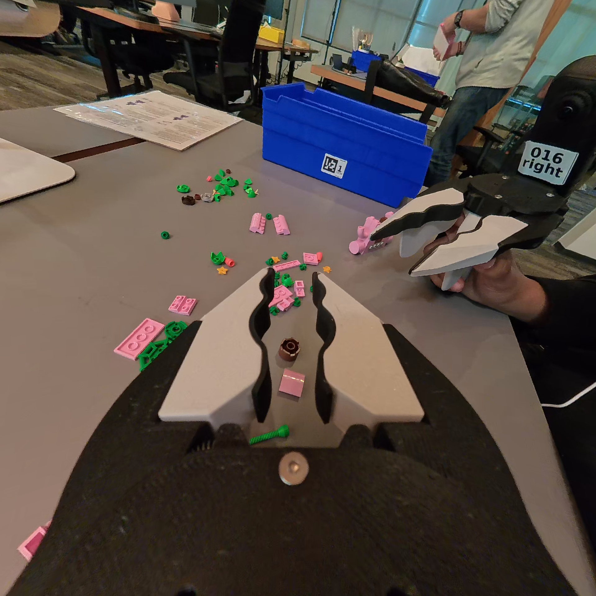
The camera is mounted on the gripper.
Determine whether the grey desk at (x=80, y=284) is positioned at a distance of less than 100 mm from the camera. no
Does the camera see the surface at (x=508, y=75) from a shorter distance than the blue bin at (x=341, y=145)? no
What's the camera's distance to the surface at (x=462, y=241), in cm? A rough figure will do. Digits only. 18
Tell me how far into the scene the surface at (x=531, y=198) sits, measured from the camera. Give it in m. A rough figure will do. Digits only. 0.21
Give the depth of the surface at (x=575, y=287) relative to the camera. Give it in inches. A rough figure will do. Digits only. 11
